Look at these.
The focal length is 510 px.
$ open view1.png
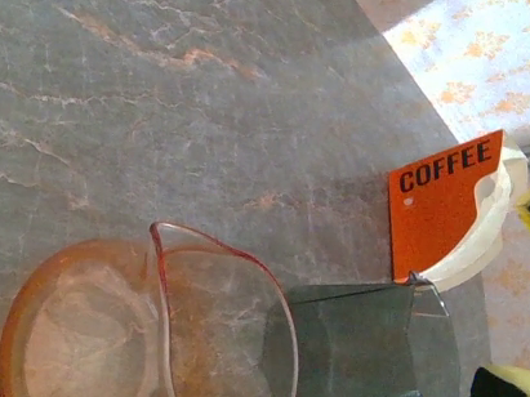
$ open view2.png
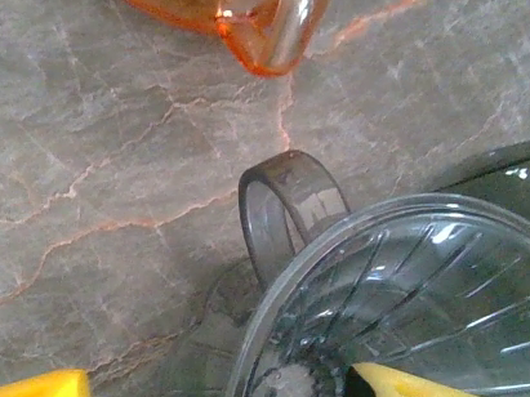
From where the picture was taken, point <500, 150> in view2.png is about 0.24 m away.
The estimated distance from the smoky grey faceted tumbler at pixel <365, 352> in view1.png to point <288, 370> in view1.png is 0.10 m.
